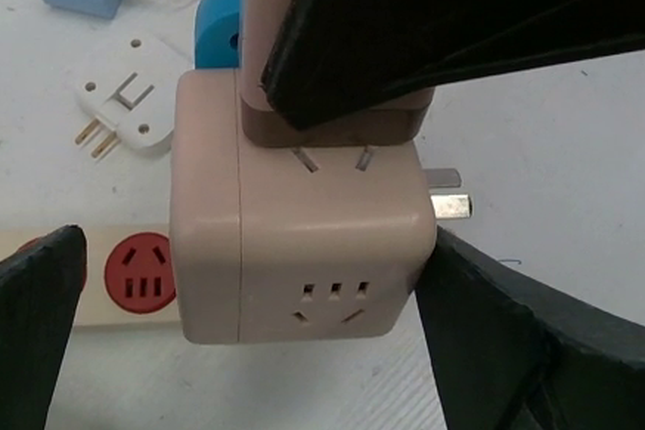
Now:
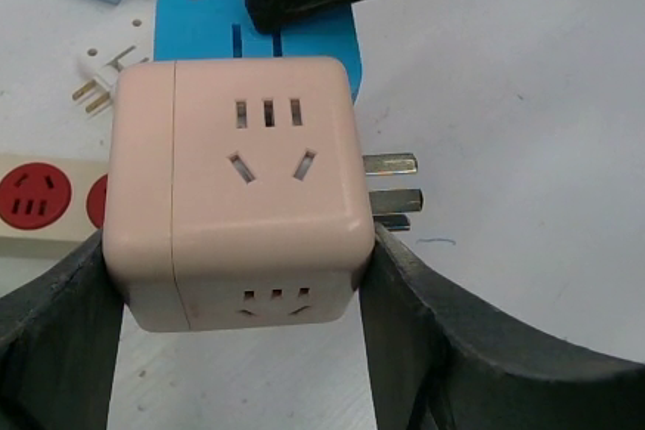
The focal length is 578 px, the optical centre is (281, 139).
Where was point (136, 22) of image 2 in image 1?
[135, 43]
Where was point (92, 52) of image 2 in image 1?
[90, 86]
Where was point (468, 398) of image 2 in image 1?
on the gripper
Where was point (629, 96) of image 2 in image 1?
out of view
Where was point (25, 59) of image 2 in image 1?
[20, 100]
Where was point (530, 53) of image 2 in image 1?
hidden
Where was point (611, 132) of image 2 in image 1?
out of view
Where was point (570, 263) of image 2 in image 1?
out of view
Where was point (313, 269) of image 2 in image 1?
moved
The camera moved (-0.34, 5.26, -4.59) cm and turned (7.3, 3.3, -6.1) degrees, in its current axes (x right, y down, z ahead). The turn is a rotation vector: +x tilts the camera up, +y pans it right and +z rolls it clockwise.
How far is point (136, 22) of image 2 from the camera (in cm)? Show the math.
In image 1: (135, 43)
Lens distortion: small
Corrected for the turn = (135, 43) rotated by (-7.3, -3.3, 6.1) degrees = (109, 100)
Shift in y = 100 - 22 = 78 px
Pixels from centre = 100 - 139 = -39 px
Depth = (focal length · move down - pixels from centre · move ahead) / shift = (578 · 5.26 - (-39) · (-4.59)) / 78 = (3040.28 - 179.01) / 78 = 2861.27 / 78 = 36.7 cm
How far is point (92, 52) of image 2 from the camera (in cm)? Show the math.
In image 1: (90, 86)
Lens distortion: small
Corrected for the turn = (90, 86) rotated by (-7.3, -3.3, 6.1) degrees = (57, 137)
Shift in y = 137 - 52 = 85 px
Pixels from centre = 137 - 139 = -2 px
Depth = (focal length · move down - pixels from centre · move ahead) / shift = (578 · 5.26 - (-2) · (-4.59)) / 85 = (3040.28 - 9.18) / 85 = 3031.1 / 85 = 35.7 cm
